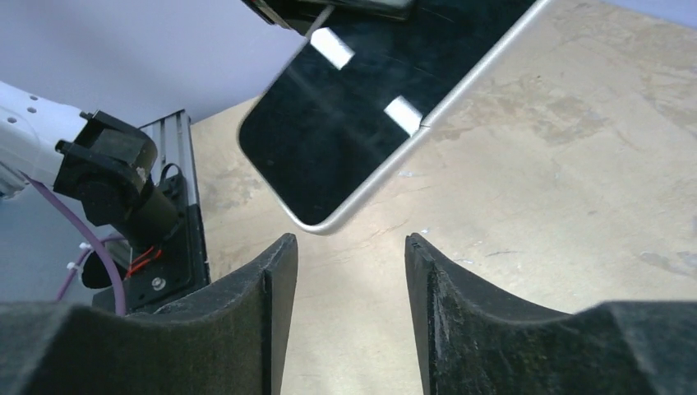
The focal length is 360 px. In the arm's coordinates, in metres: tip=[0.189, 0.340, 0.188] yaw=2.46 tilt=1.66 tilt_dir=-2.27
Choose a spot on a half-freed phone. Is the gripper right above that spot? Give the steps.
Half-freed phone: pixel (369, 86)
Where the gripper would land: (405, 378)
Offset right in the picture ≈ 0.018 m, ignoring height (the point only appears left of the landing spot because of the viewpoint)
Offset up in the picture ≈ 0.047 m
Picture right, in the arm's axes = (cos(yaw), sin(yaw)) = (cos(2.46), sin(2.46)) = (-0.777, 0.630)
Picture up, in the arm's axes = (-sin(yaw), cos(yaw)) = (-0.630, -0.777)
Move = offset right × picture right + offset up × picture up = 0.018 × (-0.777, 0.630) + 0.047 × (-0.630, -0.777) = (-0.044, -0.025) m
New position = tip + move = (0.189, 0.340) + (-0.044, -0.025) = (0.145, 0.315) m
Distance to move = √((-0.044)² + (-0.025)²) = 0.051 m
Lined up (within 0.02 m)? 0.051 ≥ 0.02, so no
